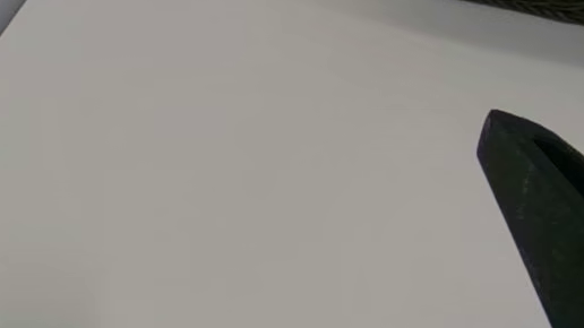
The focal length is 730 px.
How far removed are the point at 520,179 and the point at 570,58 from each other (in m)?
0.438

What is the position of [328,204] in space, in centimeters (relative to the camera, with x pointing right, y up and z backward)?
(1.7, -2.1, -39.9)

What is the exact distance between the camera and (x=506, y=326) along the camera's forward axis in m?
0.372

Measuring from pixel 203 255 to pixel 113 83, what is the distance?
129mm

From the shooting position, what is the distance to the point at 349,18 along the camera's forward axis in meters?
0.506

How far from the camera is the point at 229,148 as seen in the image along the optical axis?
41.0cm

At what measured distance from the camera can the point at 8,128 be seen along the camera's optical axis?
387 millimetres

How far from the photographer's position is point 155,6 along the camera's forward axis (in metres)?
0.478

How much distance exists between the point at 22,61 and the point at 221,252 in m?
0.176

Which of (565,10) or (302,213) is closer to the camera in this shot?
(302,213)

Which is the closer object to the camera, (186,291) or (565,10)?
(186,291)

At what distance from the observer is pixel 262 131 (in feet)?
1.386

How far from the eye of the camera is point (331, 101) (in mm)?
450

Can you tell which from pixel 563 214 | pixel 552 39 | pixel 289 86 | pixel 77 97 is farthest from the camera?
pixel 552 39

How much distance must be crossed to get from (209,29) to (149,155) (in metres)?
0.116

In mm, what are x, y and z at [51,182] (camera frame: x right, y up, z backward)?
(-127, -10, -370)

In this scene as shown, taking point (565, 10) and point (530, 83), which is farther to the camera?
point (565, 10)

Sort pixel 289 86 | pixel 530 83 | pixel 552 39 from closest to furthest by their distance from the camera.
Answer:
pixel 289 86
pixel 530 83
pixel 552 39

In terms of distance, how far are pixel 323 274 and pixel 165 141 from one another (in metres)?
0.113

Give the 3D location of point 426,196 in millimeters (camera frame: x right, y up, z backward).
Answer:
(69, -17, -416)

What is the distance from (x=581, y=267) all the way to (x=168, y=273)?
0.894 ft

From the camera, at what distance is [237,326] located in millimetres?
340

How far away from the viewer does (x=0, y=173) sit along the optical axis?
14.41 inches
